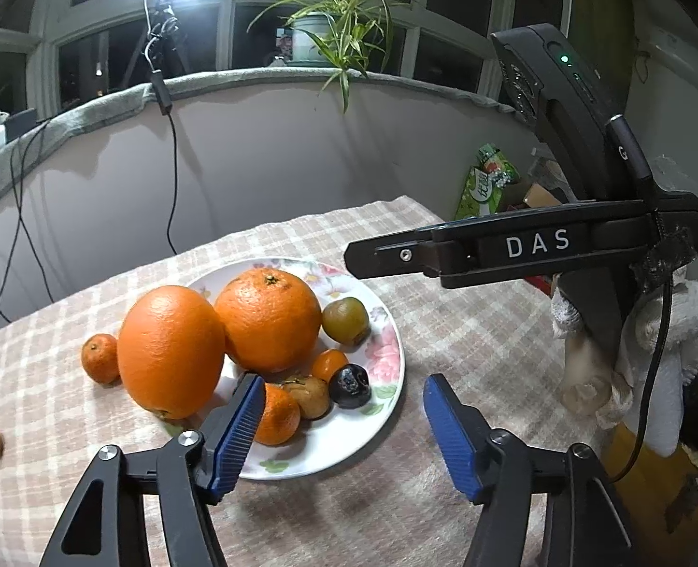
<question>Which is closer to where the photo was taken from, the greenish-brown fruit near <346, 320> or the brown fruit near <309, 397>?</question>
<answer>It looks like the brown fruit is nearer.</answer>
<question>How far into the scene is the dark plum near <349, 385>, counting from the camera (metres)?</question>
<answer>0.161 m.</answer>
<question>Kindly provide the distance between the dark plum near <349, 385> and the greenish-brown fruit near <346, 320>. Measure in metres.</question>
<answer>The distance is about 0.046 m.</answer>
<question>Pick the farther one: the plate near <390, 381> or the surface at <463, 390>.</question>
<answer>the surface at <463, 390></answer>
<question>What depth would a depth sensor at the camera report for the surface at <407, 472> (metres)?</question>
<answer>About 0.152 m.</answer>
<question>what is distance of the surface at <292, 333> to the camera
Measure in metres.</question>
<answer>Roughly 0.171 m.</answer>
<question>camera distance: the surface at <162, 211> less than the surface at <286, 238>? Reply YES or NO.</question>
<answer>NO</answer>
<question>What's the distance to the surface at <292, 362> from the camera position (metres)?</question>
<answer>The surface at <292, 362> sits about 0.177 m away.</answer>
